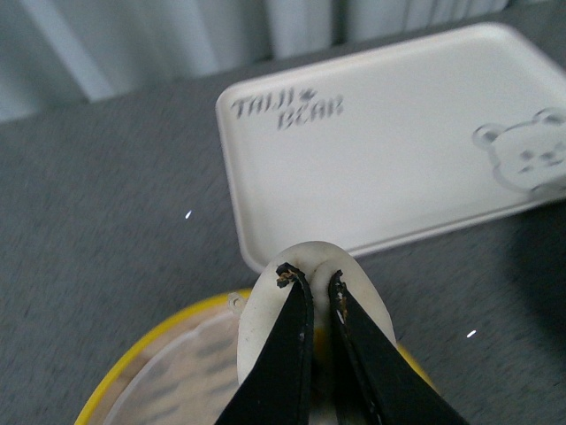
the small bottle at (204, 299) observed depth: Not in view.
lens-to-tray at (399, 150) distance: 14.4 inches.
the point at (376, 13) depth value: 18.5 inches.
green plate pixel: Not found.
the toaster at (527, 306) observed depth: No toaster in this image.
